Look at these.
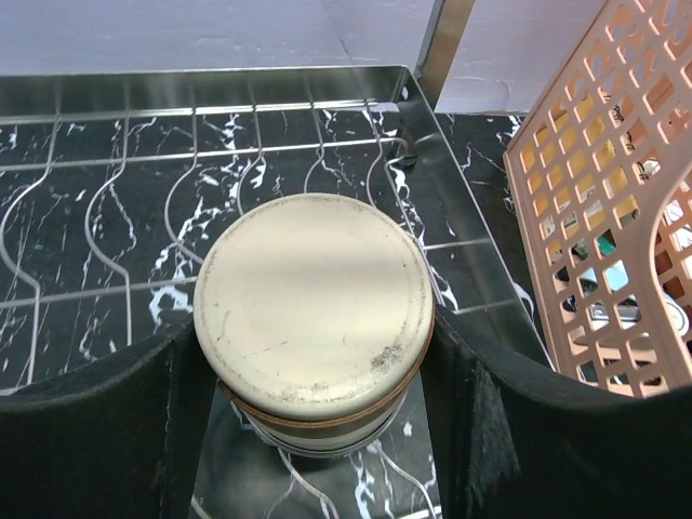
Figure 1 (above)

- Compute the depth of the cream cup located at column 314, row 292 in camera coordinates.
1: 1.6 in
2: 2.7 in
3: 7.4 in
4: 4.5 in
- 4
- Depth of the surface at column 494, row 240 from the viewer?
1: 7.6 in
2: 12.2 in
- 2
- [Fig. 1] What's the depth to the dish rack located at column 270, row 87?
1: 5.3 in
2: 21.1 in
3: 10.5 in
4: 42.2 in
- 3
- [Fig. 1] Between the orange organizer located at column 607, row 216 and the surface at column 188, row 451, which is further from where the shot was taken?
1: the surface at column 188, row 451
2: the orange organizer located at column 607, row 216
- 2
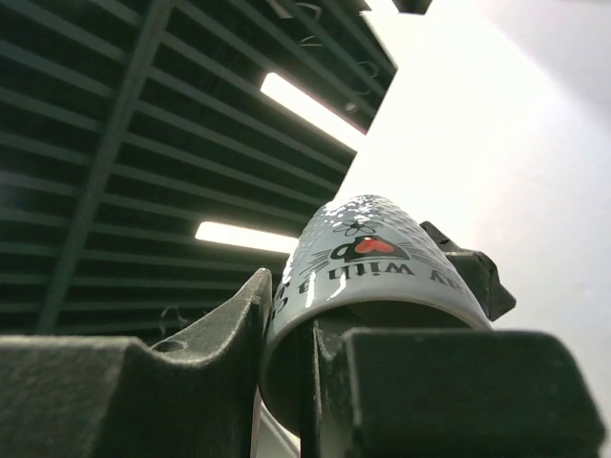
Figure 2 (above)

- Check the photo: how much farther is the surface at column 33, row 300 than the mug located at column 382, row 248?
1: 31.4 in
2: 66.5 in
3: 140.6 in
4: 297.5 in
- 2
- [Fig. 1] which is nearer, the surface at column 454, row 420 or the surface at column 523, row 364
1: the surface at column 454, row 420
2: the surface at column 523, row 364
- 2
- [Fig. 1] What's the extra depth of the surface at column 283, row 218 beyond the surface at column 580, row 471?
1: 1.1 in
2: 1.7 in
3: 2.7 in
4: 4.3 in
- 3
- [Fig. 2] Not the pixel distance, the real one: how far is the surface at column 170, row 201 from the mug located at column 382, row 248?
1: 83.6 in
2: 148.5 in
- 1
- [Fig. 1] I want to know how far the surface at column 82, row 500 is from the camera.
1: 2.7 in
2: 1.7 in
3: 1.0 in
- 1
